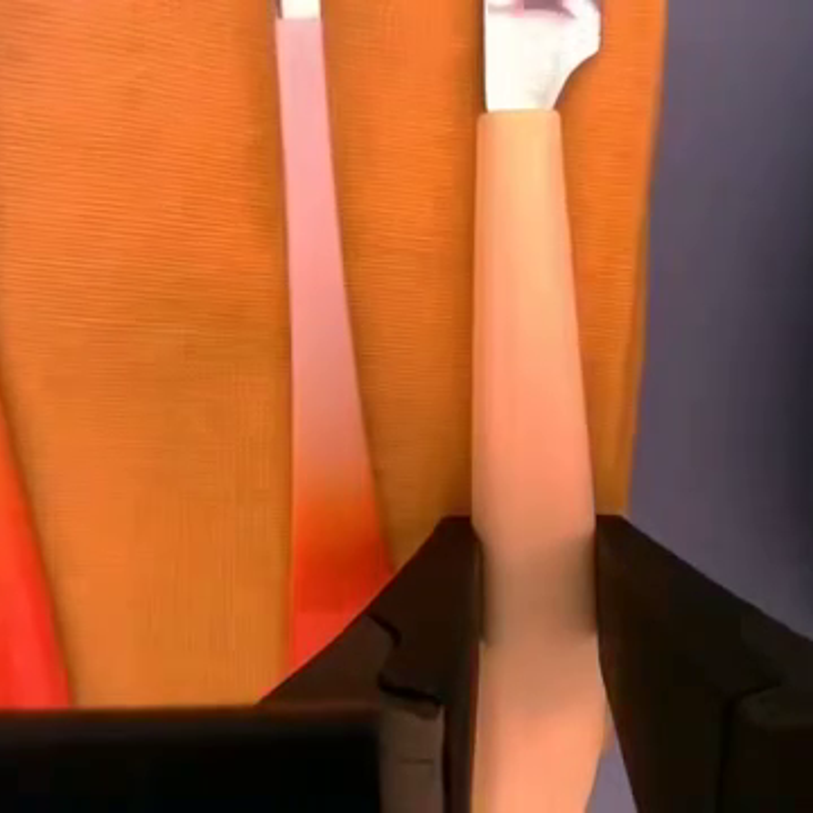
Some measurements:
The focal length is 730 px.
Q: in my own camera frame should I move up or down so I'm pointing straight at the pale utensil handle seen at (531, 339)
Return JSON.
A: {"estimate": "up"}
